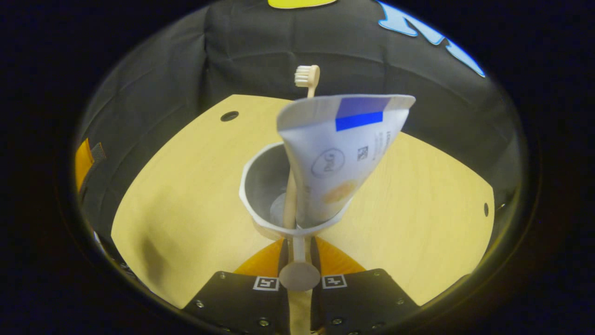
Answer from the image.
1. Estimate the camera's range to pixel (410, 247). Use a full sentence.
Along the camera's viewing axis, pixel (410, 247) is 20.4 centimetres out.
2. Distance of pixel (188, 165) relative to pixel (410, 247)? Use a full sentence.
The Euclidean distance from pixel (410, 247) to pixel (188, 165) measures 60.8 centimetres.
3. So how far away from us is pixel (201, 177) in this picture? Use a full sentence.
Pixel (201, 177) appears at a camera distance of 32.5 centimetres.
4. Camera-to-pixel (393, 228) range? Use a full sentence.
Relative to the camera, pixel (393, 228) sits at a depth of 23.9 centimetres.
5. Ranking pixel (354, 83) and pixel (188, 165) by distance from the camera, which comes out farther? Use a full sentence.
Of the two, pixel (354, 83) and pixel (188, 165), the farther is pixel (354, 83).
6. Along the viewing direction, how far away is pixel (263, 78)? Use a full sentence.
Pixel (263, 78) has a depth from the camera of 53.9 centimetres.
7. At what distance from the camera does pixel (407, 245) appear? Use a full sentence.
From the lens, pixel (407, 245) is about 20.8 centimetres away.
